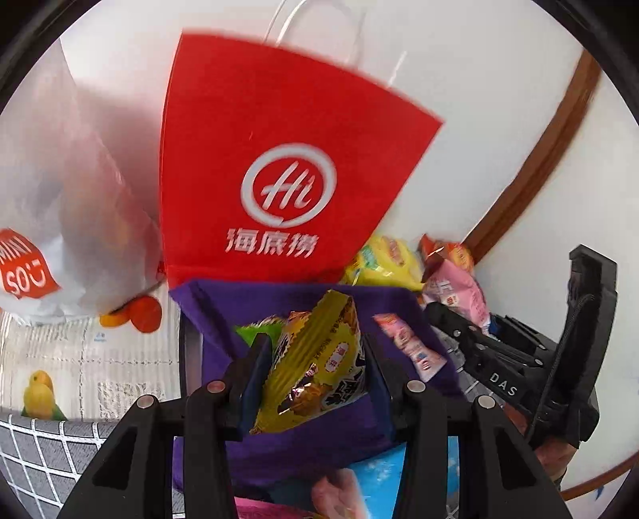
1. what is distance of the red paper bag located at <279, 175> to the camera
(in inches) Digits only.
8
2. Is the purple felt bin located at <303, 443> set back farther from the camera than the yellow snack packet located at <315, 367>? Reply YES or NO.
YES
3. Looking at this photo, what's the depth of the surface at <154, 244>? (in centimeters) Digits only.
24
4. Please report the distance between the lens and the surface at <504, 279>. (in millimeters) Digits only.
520
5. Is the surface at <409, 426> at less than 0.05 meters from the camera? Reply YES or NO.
NO
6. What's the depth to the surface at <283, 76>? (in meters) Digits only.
0.12
